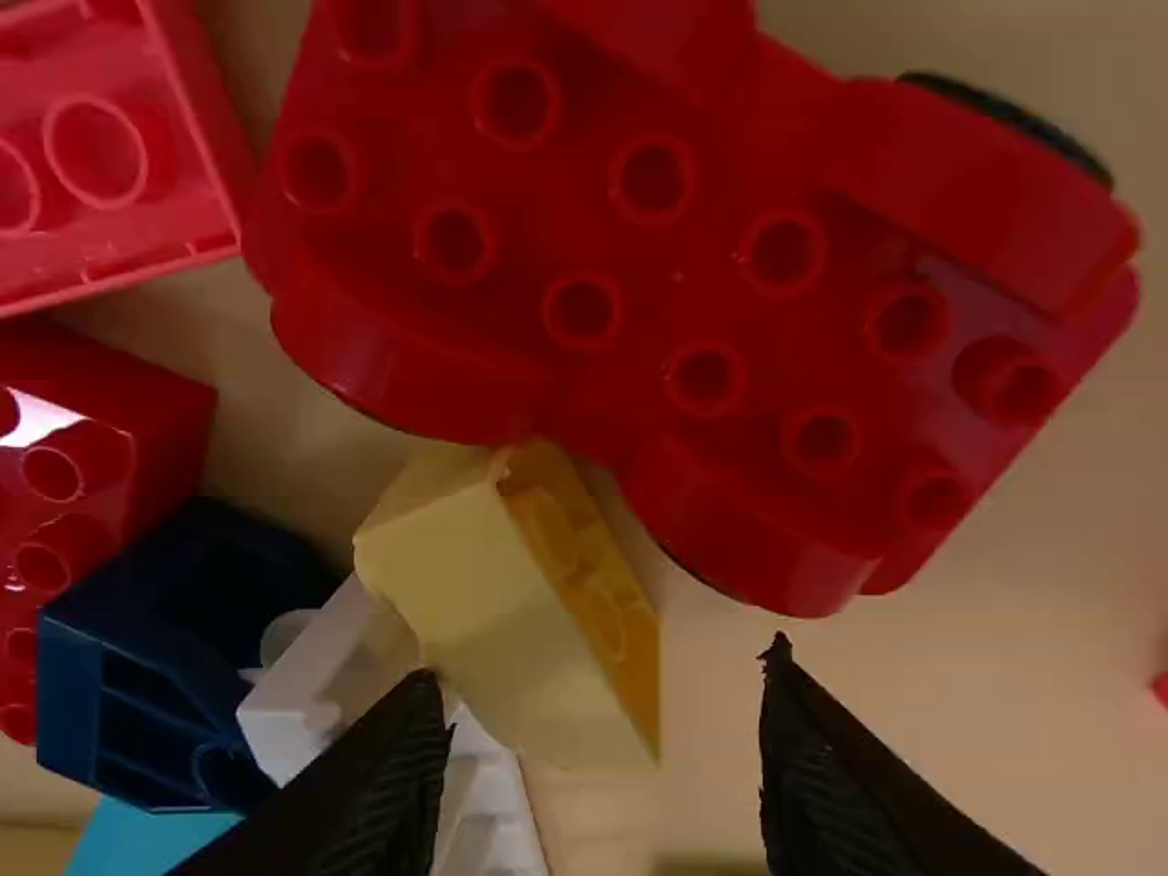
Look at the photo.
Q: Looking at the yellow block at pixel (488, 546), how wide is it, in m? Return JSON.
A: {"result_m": 0.031}
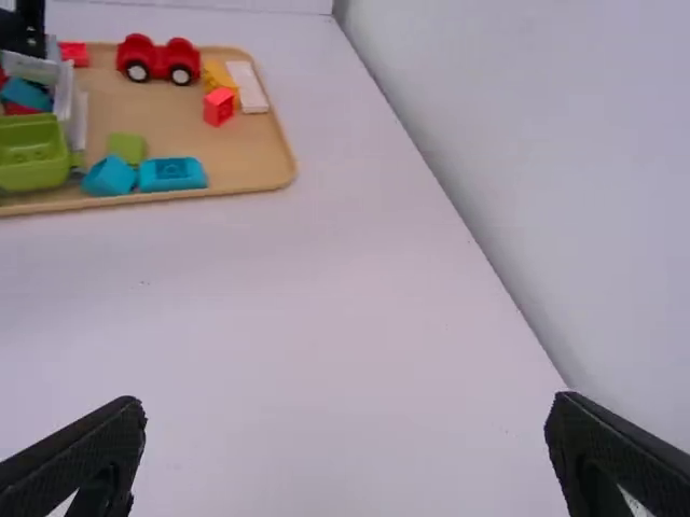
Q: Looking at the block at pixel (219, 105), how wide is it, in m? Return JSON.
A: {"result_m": 0.034}
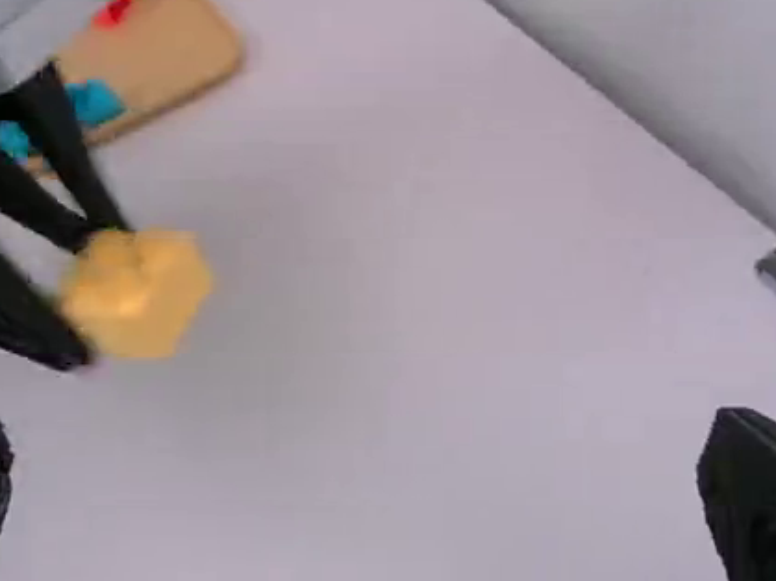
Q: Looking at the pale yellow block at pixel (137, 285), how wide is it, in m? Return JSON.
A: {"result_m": 0.036}
